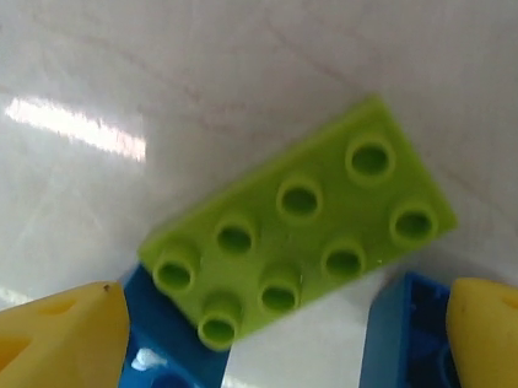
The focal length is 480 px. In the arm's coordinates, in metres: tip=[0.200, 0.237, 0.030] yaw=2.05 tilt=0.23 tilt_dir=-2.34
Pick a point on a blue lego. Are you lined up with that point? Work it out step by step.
Blue lego: at (167, 383)
Going straight down, the gripper lands at: (288, 280)
Offset right in the picture: about -0.027 m
Offset up in the picture: about -0.023 m
Picture right, in the arm's axes = (cos(yaw), sin(yaw)) = (cos(2.05), sin(2.05)) = (-0.461, 0.887)
Picture up, in the arm's axes = (-sin(yaw), cos(yaw)) = (-0.887, -0.461)
Move = offset right * picture right + offset up * picture up = -0.027 * (-0.461, 0.887) + (-0.023) * (-0.887, -0.461) = (0.033, -0.013) m
Goal = tip + move = (0.200, 0.237) + (0.033, -0.013) = (0.233, 0.224) m
Distance to move = sqrt(0.033^2 + (-0.013)^2) = 0.035 m
Lined up (within 0.02 m)? 0.035 >= 0.02, so no
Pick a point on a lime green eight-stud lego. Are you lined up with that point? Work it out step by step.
Lime green eight-stud lego: at (297, 222)
Going straight down, the gripper lands at: (288, 280)
Offset right in the picture: about 0.002 m
Offset up in the picture: about 0.014 m
Picture right, in the arm's axes = (cos(yaw), sin(yaw)) = (cos(2.05), sin(2.05)) = (-0.461, 0.887)
Picture up, in the arm's axes = (-sin(yaw), cos(yaw)) = (-0.887, -0.461)
Move = offset right * picture right + offset up * picture up = 0.002 * (-0.461, 0.887) + 0.014 * (-0.887, -0.461) = (-0.013, -0.005) m
Goal = tip + move = (0.200, 0.237) + (-0.013, -0.005) = (0.187, 0.232) m
Distance to move = sqrt((-0.013)^2 + (-0.005)^2) = 0.014 m
Lined up (within 0.02 m)? 0.014 < 0.02, so yes
